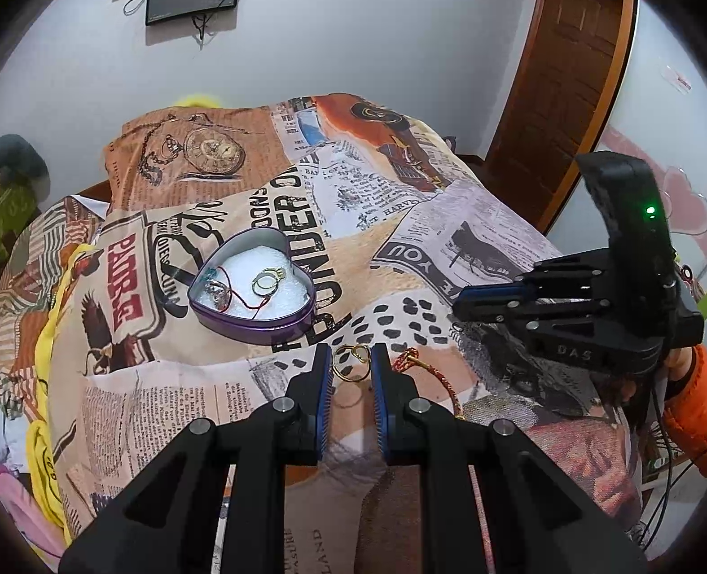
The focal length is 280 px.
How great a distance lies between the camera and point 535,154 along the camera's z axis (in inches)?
58.33

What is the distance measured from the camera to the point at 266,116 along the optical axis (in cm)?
61.0

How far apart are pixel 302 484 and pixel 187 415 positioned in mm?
88

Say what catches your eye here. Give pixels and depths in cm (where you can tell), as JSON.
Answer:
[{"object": "gold heart ring", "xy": [351, 363]}, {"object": "bumpy printed cloth", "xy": [397, 245], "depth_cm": 25.0}, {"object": "purple heart tin", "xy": [254, 322], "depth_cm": 18.4}]

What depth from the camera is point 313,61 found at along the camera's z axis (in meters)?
1.008

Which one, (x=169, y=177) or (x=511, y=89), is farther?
(x=511, y=89)

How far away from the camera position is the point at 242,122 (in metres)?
0.543

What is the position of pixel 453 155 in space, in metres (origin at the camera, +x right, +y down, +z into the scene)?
(0.245, -0.321, 0.592)

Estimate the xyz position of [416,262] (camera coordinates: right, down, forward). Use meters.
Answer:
(0.053, -0.020, 0.226)

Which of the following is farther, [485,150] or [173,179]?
[485,150]

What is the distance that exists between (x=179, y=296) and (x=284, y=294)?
0.105m

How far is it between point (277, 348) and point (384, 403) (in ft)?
0.461

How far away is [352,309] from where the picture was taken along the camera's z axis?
0.215m

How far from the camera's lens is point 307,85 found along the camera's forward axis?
3.623 feet

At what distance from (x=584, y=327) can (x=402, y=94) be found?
5.617 ft

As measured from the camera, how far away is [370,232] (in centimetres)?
28.5

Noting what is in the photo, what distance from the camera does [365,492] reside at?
0.360 feet

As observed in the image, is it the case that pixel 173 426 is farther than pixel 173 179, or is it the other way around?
pixel 173 179
